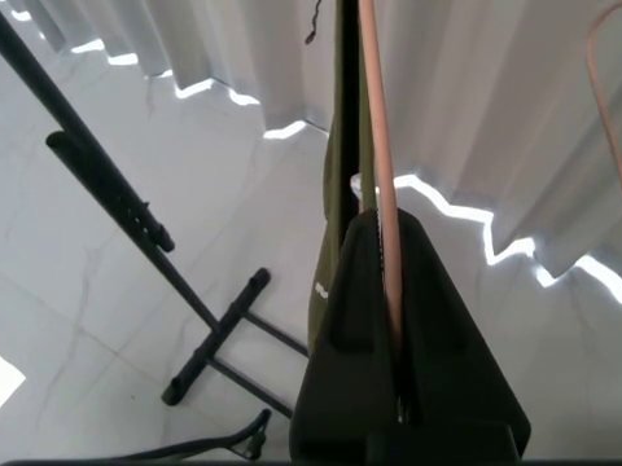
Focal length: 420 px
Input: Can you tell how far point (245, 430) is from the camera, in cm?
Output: ~95.5 centimetres
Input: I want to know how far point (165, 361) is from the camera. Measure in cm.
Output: ~104.2 centimetres
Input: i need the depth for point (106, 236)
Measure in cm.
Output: ~121.4 centimetres
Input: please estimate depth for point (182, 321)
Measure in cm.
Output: ~108.7 centimetres
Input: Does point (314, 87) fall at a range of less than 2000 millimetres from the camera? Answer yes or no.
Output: yes
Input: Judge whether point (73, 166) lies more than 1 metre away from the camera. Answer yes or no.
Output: no
